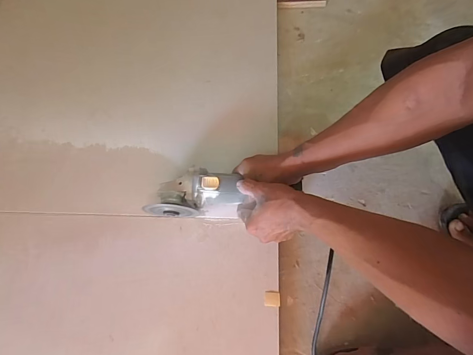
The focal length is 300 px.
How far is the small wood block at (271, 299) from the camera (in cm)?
52.3
